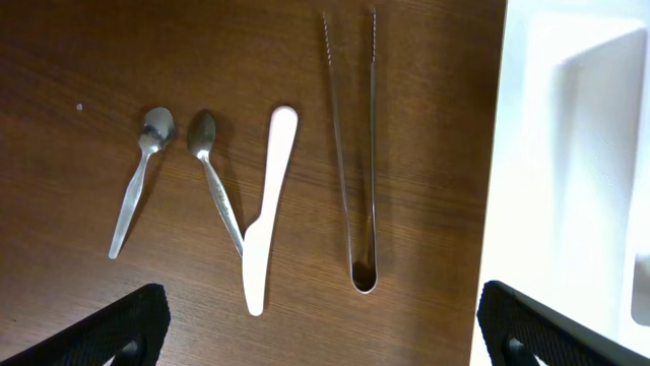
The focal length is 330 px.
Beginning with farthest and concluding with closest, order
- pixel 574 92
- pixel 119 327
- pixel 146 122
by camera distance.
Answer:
pixel 146 122, pixel 574 92, pixel 119 327

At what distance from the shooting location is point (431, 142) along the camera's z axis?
0.271 metres

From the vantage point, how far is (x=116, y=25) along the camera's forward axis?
294mm

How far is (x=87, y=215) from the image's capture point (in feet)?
0.951

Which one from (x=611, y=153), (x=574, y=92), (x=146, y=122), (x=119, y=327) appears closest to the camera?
(x=119, y=327)

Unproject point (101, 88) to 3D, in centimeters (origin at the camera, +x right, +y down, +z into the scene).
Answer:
(-20.2, -8.5, 29.3)

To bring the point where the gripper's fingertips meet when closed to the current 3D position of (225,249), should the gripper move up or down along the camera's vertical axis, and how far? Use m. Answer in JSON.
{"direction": "down", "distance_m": 0.022}

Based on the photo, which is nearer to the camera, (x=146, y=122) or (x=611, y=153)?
(x=611, y=153)

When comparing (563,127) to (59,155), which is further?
(59,155)

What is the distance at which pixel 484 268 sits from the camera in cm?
21.7

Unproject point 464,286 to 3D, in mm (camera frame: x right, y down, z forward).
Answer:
(112, 82, 265)

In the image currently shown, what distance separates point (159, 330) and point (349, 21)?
0.267 metres

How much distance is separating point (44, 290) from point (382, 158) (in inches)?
12.57

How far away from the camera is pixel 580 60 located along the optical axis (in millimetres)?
248

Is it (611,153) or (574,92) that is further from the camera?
(574,92)

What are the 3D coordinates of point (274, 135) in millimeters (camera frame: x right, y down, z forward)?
(-43, -40, 277)

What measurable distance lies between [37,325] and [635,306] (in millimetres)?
490

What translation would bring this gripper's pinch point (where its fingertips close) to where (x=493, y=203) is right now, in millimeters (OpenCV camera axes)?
(112, -21, 122)

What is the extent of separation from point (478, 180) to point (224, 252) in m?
0.219

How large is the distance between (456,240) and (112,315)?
248 mm

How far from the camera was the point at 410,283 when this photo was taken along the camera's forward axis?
0.879 feet

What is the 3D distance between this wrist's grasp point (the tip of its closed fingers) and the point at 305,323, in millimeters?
197

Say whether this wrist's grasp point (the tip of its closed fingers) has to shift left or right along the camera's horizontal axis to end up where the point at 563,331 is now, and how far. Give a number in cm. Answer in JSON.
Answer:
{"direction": "right", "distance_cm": 4.8}

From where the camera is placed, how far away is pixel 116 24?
0.294 metres

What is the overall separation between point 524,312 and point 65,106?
0.370 meters

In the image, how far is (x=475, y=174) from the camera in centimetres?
26.7

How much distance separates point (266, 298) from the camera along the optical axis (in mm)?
276
